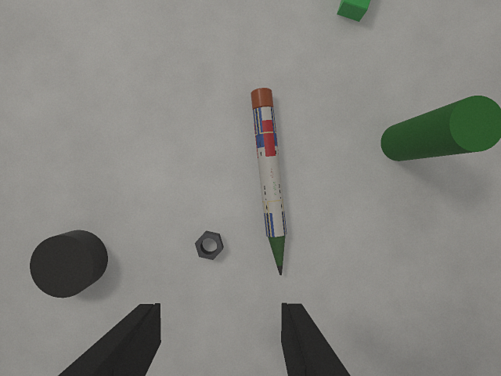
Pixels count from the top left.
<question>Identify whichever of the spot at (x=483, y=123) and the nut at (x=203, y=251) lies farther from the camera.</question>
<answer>The nut at (x=203, y=251).</answer>
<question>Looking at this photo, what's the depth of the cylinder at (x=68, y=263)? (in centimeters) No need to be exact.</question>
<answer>21 cm.</answer>
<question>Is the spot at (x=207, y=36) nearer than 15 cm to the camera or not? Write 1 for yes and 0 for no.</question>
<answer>0</answer>
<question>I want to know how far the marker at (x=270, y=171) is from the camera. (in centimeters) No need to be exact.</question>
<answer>22 cm.</answer>
